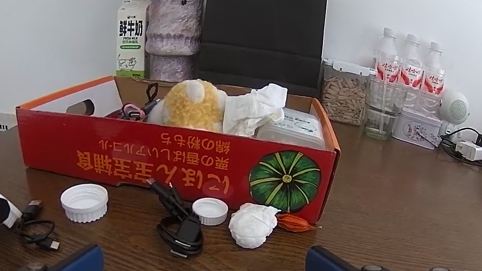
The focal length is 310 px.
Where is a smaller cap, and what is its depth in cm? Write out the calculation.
Location: (213, 210)
Edges: (193, 212), (227, 212)
Size in the image = 227 - 193 = 34 px
Actual size ≈ 2.9 cm
Depth = focal length × actual size / size in the image = 310 × 2.9 / 34 = 26.4 cm
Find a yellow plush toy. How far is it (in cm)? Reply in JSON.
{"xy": [194, 104], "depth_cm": 28.5}
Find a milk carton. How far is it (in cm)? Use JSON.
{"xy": [131, 30], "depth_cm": 68.4}
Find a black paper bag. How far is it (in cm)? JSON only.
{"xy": [266, 9], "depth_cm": 56.7}
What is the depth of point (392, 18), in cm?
56.4
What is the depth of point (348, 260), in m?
0.224
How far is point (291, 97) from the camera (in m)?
0.440
